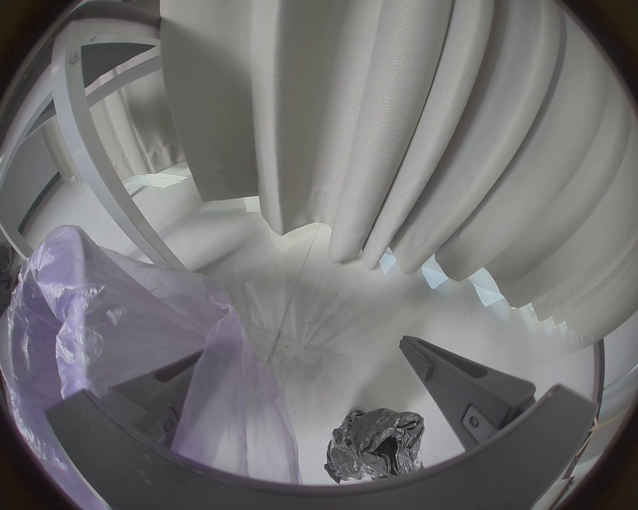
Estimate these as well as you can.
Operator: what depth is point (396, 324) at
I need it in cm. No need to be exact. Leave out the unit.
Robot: 28
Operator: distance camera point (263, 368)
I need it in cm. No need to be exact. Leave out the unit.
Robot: 22
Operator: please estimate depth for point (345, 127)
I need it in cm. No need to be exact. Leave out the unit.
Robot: 17
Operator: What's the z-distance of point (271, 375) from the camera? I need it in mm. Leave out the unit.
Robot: 218
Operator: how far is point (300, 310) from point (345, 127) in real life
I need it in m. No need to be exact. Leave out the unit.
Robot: 0.27
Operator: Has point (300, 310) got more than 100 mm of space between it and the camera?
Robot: Yes.
